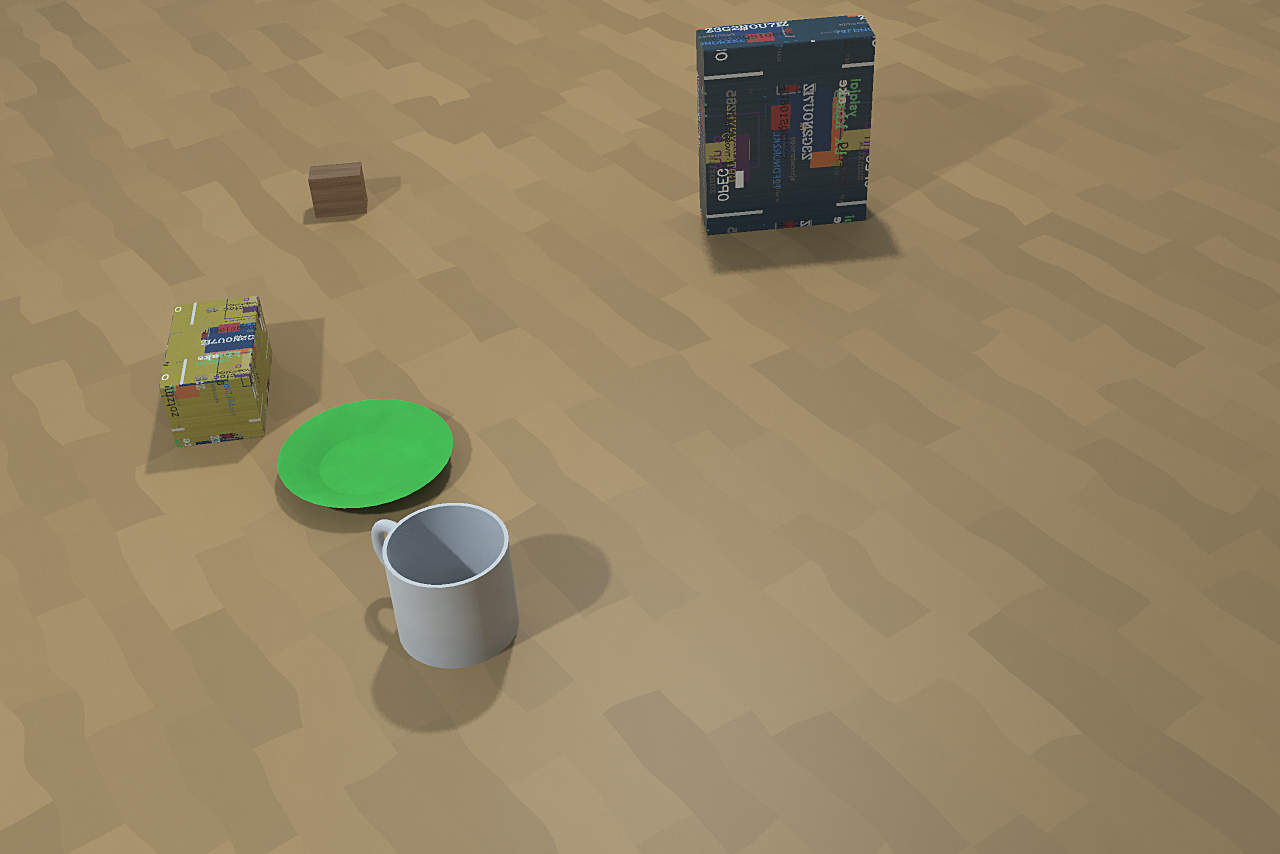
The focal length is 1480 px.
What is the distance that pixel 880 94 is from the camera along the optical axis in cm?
180.3

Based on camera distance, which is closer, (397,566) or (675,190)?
(397,566)

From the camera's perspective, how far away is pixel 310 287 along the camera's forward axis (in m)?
1.509

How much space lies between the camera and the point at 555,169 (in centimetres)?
168.7

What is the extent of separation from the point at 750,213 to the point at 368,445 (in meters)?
0.495

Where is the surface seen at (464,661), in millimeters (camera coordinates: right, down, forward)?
(-128, 171, 1078)

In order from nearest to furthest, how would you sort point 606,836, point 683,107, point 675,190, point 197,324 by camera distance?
point 606,836
point 197,324
point 675,190
point 683,107

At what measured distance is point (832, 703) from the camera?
103.8 centimetres

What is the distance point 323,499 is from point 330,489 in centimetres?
2.6

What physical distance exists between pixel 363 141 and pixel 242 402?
1.887ft

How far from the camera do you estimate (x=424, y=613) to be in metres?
1.050

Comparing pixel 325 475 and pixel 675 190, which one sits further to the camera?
pixel 675 190

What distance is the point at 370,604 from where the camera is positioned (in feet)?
3.734

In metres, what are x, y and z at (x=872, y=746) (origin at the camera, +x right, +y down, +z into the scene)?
(0.158, 0.217, 1.006)

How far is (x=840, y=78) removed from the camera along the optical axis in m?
1.462

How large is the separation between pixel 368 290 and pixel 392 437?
25.7 centimetres

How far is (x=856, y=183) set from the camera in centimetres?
153.6
